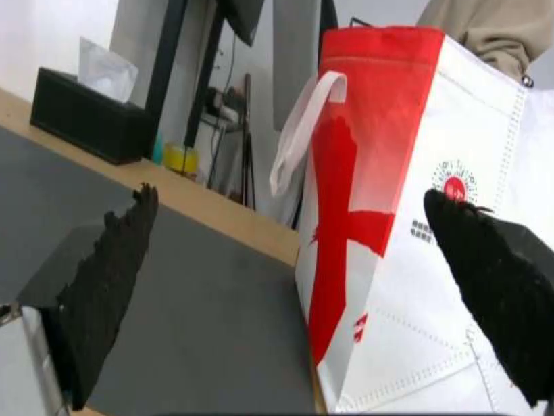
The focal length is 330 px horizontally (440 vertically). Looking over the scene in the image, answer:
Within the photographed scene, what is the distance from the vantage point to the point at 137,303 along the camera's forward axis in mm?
352

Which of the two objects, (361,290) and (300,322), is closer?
(361,290)

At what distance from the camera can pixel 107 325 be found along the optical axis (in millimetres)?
94

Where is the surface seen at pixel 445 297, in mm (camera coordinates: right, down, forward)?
(157, 63, 311)

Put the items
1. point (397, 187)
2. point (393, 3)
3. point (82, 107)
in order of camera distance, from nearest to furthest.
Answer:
point (397, 187) < point (82, 107) < point (393, 3)

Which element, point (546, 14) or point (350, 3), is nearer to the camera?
point (546, 14)

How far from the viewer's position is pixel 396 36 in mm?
304

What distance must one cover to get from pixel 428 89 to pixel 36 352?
0.999 feet

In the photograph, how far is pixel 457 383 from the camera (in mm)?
324

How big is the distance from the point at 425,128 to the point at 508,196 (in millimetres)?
90

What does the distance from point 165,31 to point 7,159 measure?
61.5 cm

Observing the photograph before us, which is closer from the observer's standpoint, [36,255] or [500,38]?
[36,255]

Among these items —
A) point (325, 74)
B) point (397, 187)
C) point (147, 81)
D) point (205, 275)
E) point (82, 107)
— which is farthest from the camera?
point (147, 81)

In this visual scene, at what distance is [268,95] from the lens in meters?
2.885

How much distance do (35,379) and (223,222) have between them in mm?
597

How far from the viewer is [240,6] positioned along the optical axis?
1.217 metres

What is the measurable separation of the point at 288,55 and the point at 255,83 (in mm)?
1029

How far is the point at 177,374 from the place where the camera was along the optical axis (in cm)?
30.5

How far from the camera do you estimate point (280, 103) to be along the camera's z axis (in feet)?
6.918

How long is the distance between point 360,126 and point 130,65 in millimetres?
602

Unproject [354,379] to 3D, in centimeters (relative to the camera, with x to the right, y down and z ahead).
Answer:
(7.4, 12.3, 32.1)

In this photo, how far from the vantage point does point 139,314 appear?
13.43 inches

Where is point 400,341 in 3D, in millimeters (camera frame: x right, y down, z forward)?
(117, 95, 316)
